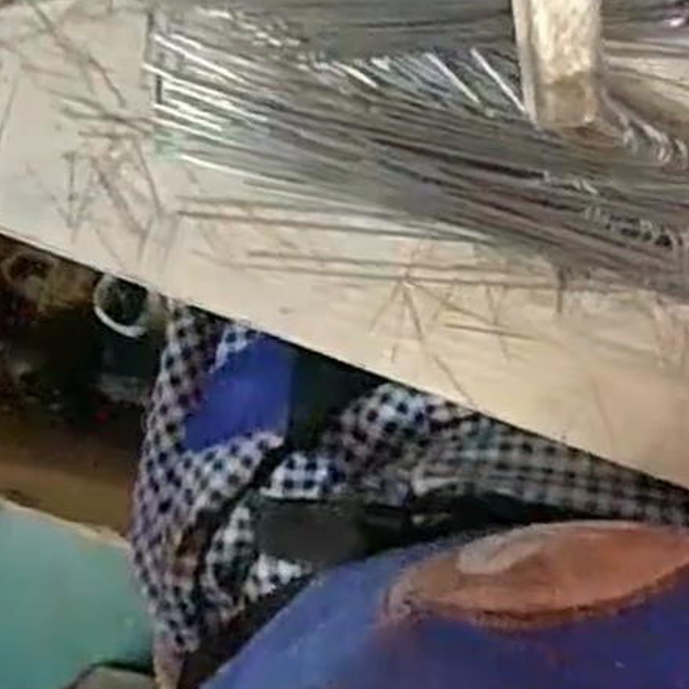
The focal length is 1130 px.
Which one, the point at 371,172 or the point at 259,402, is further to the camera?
the point at 259,402

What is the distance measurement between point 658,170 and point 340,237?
0.106 m

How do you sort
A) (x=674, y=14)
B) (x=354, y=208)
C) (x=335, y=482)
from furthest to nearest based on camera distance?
1. (x=335, y=482)
2. (x=354, y=208)
3. (x=674, y=14)

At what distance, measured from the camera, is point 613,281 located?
1.178 feet

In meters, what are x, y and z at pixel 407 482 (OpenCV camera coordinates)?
(0.023, 0.047, 0.401)

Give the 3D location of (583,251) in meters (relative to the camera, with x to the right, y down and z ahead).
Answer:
(0.077, -0.030, 0.358)

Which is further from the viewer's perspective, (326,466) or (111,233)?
(326,466)

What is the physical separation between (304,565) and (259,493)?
32mm

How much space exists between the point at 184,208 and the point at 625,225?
0.145m

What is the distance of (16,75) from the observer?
15.18 inches

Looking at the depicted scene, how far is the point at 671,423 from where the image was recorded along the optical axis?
0.361 m

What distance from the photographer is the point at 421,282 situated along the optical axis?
37.3cm

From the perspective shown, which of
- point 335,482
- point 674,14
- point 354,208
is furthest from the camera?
point 335,482

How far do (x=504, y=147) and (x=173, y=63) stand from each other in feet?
0.366

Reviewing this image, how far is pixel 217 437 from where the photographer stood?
0.467 meters

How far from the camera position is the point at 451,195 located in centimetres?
36.4

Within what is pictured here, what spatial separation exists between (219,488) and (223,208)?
124 mm

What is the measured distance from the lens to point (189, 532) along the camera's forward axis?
454 millimetres

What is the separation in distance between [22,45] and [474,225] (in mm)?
160

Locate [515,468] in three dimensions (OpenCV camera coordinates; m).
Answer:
(0.059, 0.042, 0.391)

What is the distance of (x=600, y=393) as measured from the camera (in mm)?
365

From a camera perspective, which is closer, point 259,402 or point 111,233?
point 111,233

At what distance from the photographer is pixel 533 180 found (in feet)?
1.154
